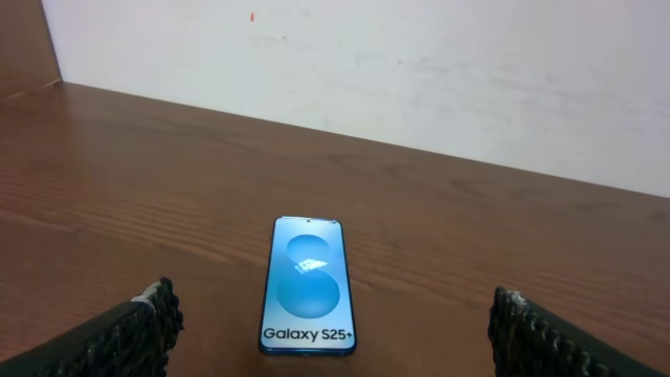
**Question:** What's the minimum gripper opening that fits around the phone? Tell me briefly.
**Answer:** The phone has a width of 73 millimeters.

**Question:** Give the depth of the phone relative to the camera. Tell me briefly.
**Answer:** The range from the camera to the phone is 266 millimeters.

